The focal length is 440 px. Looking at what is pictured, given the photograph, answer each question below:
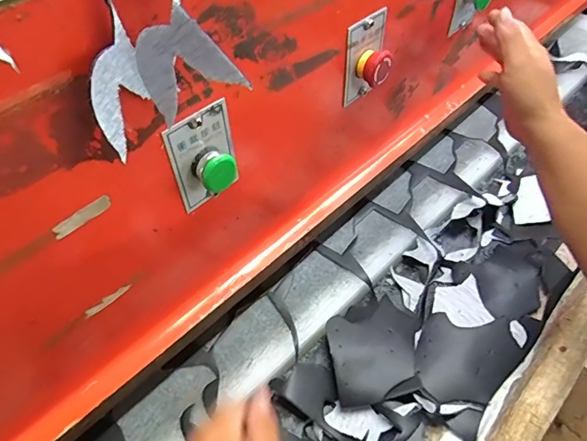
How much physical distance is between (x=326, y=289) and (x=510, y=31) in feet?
1.115

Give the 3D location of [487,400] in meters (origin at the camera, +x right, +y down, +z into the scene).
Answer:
(0.206, 0.190, 0.464)

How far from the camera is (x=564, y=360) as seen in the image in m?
0.455

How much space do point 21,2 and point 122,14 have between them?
50 mm

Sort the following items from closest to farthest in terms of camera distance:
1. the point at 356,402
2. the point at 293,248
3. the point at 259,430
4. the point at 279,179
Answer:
the point at 259,430 → the point at 356,402 → the point at 293,248 → the point at 279,179

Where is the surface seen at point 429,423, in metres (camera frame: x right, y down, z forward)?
(0.143, 0.213, 0.461)

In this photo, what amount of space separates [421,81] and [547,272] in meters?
0.306

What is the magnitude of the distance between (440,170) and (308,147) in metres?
0.207

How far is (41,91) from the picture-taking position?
247 millimetres

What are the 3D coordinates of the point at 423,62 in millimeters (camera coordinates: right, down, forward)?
(174, -212, 588)

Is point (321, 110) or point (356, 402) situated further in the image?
point (321, 110)

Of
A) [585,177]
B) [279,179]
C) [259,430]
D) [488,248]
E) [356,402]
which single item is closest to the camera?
[259,430]

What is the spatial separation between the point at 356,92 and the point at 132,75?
27.9 centimetres

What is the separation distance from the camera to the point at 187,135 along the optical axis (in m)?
0.343

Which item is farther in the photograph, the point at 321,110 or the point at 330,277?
the point at 321,110

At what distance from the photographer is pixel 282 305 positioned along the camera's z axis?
1.739 feet

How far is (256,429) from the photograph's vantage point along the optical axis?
1.052 ft

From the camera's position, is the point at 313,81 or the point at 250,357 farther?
the point at 313,81

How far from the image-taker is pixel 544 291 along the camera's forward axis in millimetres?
549

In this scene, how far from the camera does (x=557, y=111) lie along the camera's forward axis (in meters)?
0.426

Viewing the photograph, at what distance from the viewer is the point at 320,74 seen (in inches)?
24.53

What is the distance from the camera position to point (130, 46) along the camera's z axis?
263 millimetres

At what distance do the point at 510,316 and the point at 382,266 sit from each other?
16.0 centimetres
